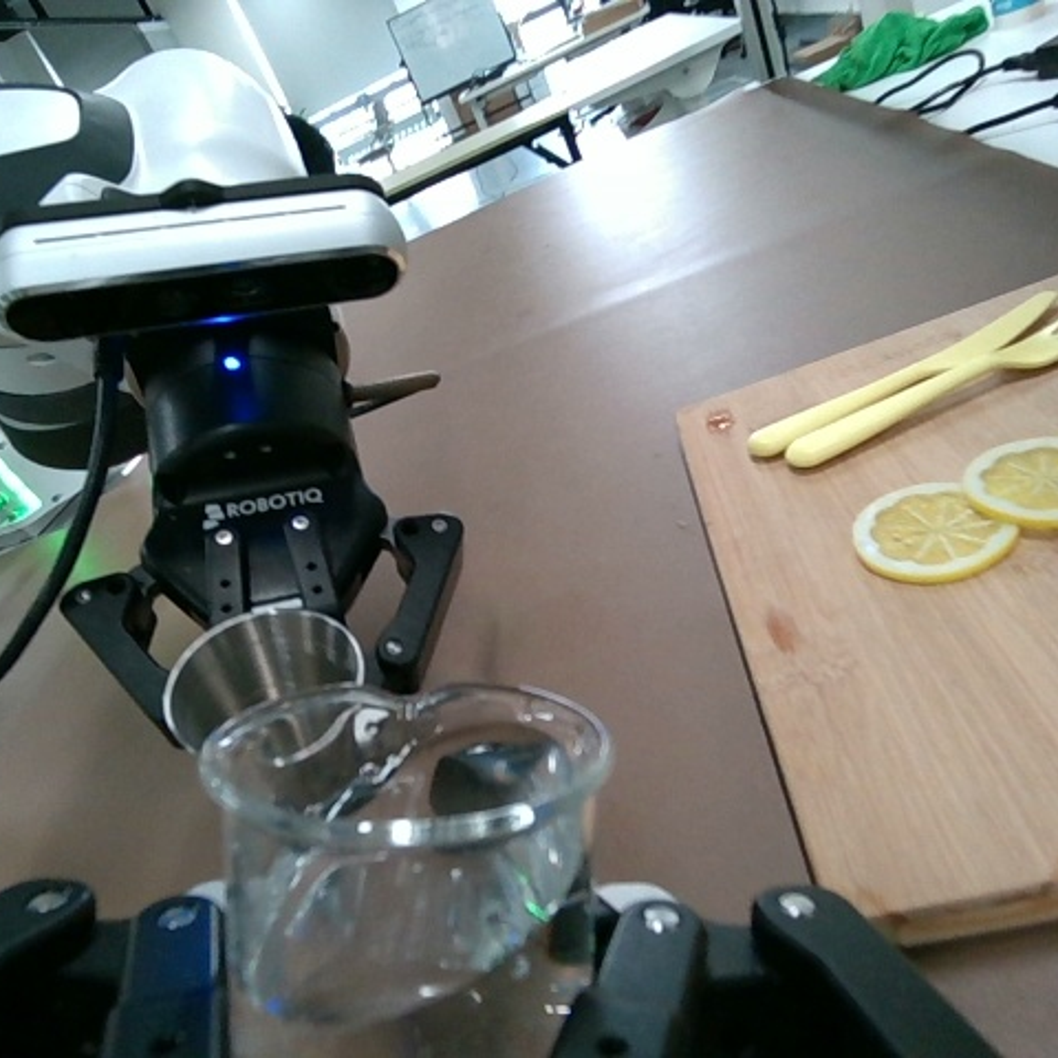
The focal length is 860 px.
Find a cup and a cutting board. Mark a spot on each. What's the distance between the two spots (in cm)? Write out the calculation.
Cup: at (411, 893), depth ≈ 11.2 cm
Cutting board: at (988, 737), depth ≈ 24.7 cm
Gap across the image ≈ 15.5 cm
Depth gap = 24.7 - 11.2 = 13.5 cm
Straight-line distance = √(gap across the image² + depth gap²) = √(15.5² + 13.5²) = 20.6 cm
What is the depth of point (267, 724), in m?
0.157
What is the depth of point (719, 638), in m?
0.354
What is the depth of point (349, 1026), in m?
0.106
